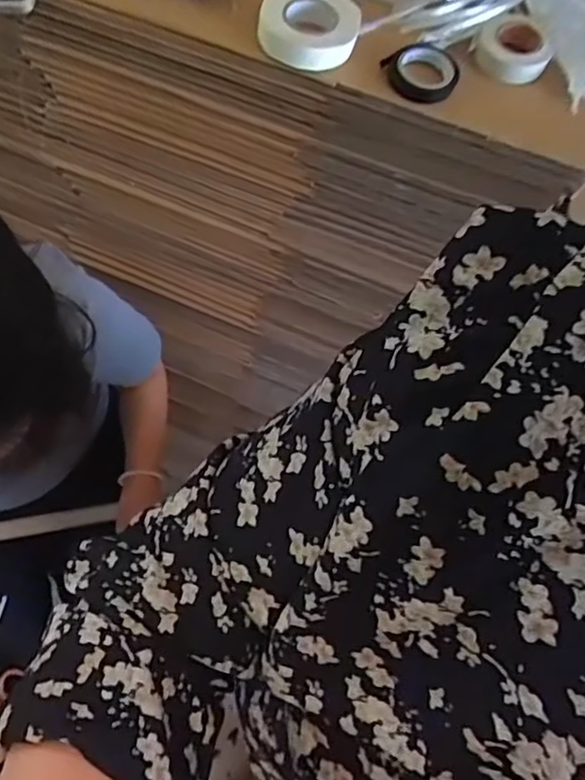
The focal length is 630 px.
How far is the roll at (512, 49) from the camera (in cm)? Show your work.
Opposite edges: (472, 50), (550, 50)
True span ≈ 6.2 cm
Span in pixels = 550 - 472 = 78 px
Depth = focal length · true span / span in pixels = 630 · 6.2 / 78 = 50.1 cm
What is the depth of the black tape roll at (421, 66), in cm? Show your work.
Opposite edges: (380, 69), (459, 69)
True span ≈ 6.2 cm
Span in pixels = 459 - 380 = 79 px
Depth = focal length · true span / span in pixels = 630 · 6.2 / 79 = 49.4 cm
